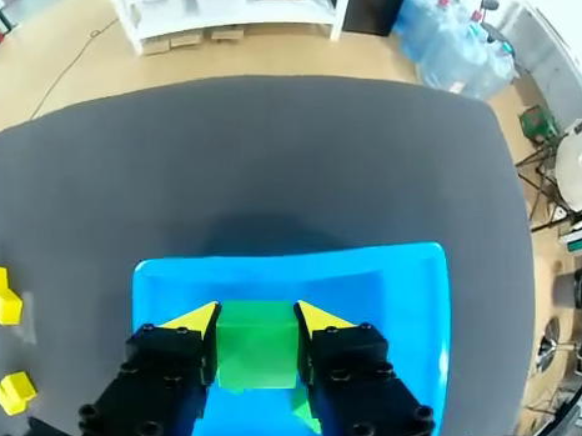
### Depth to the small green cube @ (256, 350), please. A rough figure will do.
Roughly 0.10 m

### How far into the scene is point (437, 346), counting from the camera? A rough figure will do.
Roughly 0.12 m

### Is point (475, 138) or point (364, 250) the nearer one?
Point (364, 250)

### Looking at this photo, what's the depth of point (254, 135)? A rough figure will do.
Roughly 0.22 m

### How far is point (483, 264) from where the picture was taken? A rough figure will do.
Roughly 0.21 m

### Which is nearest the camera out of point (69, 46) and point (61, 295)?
Point (61, 295)

